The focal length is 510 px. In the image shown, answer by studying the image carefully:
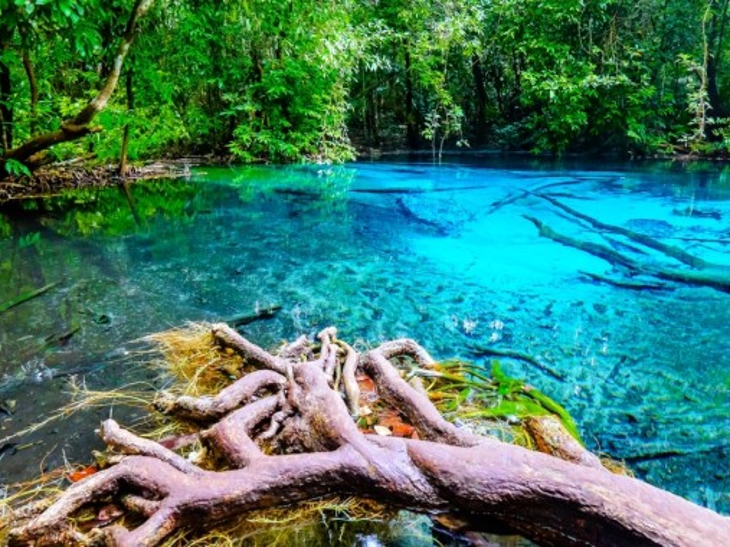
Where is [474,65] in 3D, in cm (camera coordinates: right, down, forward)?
(467, -882, 2141)

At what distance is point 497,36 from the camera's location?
19.2 m

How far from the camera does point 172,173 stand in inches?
547

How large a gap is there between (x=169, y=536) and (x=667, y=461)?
2.28 meters

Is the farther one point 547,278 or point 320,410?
point 547,278

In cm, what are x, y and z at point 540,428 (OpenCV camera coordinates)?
(70, 62, 200)

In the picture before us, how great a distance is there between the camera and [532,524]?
162cm

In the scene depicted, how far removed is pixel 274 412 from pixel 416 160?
16.9 meters

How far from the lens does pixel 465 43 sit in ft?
58.3

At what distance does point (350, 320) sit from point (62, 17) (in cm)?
470

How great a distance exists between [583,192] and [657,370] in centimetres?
849

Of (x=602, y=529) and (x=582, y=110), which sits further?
(x=582, y=110)

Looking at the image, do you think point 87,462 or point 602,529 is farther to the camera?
point 87,462

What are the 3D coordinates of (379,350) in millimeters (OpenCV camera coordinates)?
(85, 430, 2854)

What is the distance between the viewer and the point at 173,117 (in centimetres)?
1374

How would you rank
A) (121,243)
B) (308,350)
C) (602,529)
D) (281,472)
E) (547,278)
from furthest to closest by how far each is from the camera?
(121,243)
(547,278)
(308,350)
(281,472)
(602,529)

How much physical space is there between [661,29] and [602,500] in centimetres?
2109

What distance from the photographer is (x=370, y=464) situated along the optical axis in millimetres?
1777

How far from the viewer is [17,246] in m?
6.45

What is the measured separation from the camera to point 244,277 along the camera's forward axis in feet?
17.9

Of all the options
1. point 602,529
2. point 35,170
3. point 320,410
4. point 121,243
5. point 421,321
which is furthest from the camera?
point 35,170

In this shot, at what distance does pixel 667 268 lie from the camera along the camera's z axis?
5.68 metres

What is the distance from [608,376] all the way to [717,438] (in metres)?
0.78
